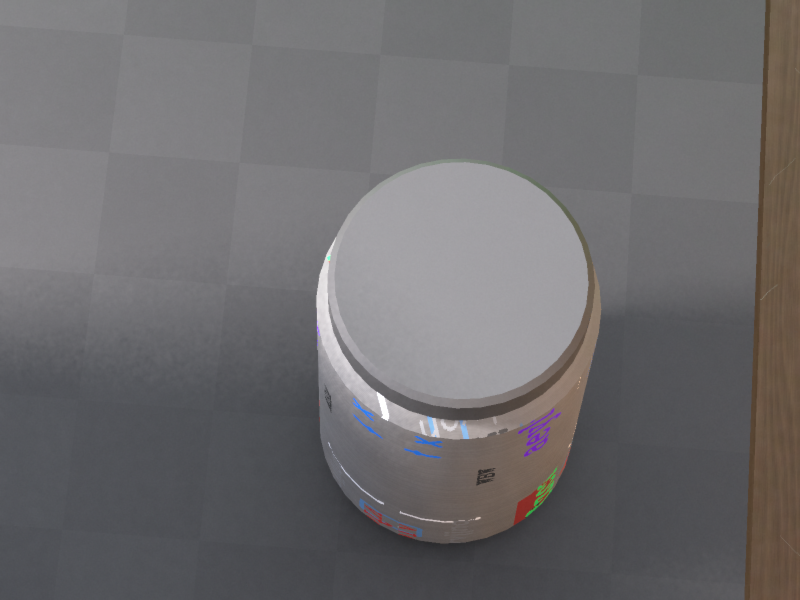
farther from lens, the jar at column 454, row 348 or point column 777, row 442 - Point column 777, row 442.
point column 436, row 505 distance to camera - 87.1 centimeters.
point column 449, row 384 z-depth - 79.3 centimeters.
viewer distance to point column 594, row 304 - 82.1 centimeters.
point column 88, row 442 camera distance - 92.6 centimeters.
